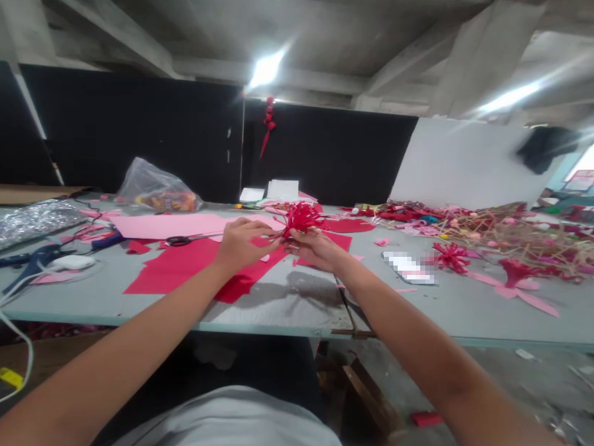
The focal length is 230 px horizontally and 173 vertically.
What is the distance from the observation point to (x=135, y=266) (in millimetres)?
459

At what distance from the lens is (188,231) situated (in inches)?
25.77

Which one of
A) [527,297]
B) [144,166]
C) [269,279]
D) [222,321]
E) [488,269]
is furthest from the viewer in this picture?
[144,166]

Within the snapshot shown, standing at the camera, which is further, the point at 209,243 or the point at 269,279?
the point at 209,243

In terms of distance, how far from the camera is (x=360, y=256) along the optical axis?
24.91 inches

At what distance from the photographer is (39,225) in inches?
20.62

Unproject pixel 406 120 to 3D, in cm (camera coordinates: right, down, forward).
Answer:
(50.6, -63.4, 109.0)

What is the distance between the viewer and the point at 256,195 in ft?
3.835

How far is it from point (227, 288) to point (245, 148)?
101.1 centimetres

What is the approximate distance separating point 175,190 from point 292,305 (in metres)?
0.712

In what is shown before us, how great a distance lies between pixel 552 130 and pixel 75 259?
1.846 meters

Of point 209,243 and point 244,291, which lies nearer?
point 244,291

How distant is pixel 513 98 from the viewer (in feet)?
8.649

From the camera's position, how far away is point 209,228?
69.5cm

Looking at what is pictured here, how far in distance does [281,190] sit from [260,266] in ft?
2.279

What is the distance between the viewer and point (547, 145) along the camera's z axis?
1.120 meters

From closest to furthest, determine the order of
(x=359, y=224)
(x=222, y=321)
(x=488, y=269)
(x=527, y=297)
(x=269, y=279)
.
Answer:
(x=222, y=321)
(x=269, y=279)
(x=527, y=297)
(x=488, y=269)
(x=359, y=224)

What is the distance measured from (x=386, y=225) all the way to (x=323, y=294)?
2.033 ft

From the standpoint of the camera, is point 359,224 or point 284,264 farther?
point 359,224

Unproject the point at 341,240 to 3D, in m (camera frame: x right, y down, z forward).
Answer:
(0.146, 0.075, 0.753)

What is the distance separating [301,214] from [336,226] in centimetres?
47.4

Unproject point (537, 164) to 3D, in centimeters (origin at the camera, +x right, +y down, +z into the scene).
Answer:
(121.5, -39.1, 120.6)

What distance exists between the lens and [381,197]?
4.119ft
